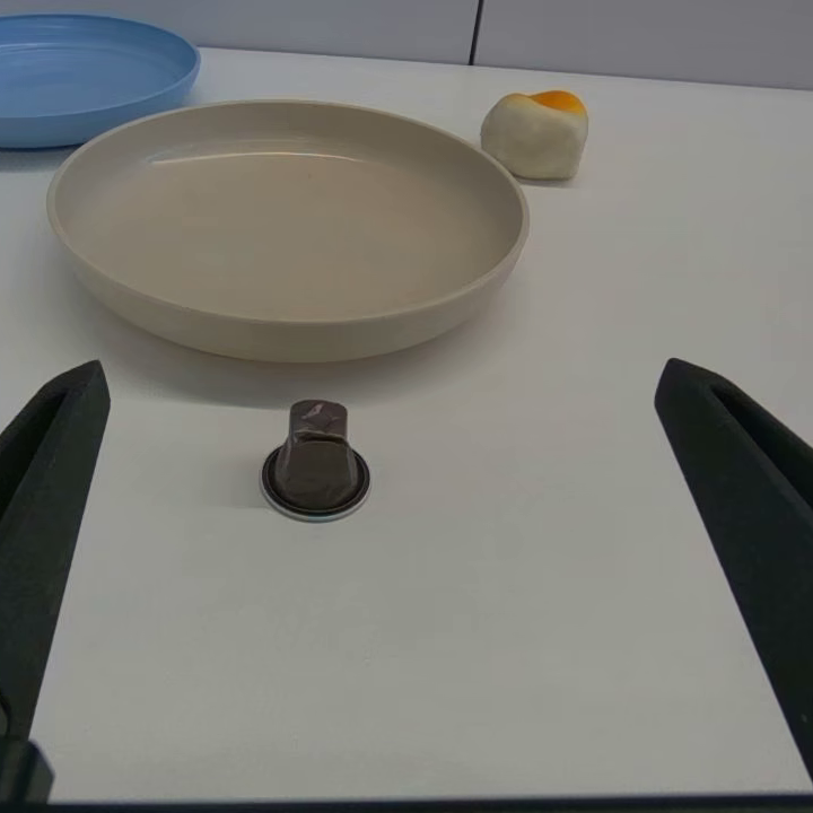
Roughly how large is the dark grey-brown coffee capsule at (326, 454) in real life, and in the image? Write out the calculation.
Physical size ~ 3.8 cm
Endpoints: (295, 519), (347, 413)
Size in pixels = sqrt((347 - 295)**2 + (519 - 413)**2) = 118 px
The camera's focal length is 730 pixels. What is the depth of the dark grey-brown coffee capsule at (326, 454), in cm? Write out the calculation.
Distance from the camera = focal length * physical size / size in pixels = 730 * 3.8 / 118 = 23.5 cm
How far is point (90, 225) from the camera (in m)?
0.33
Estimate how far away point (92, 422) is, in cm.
11.2
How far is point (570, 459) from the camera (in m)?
0.25
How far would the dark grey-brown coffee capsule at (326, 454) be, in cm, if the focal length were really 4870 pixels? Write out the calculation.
Distance from the camera = focal length * physical size / size in pixels = 4870 * 3.8 / 118 = 156.8 cm
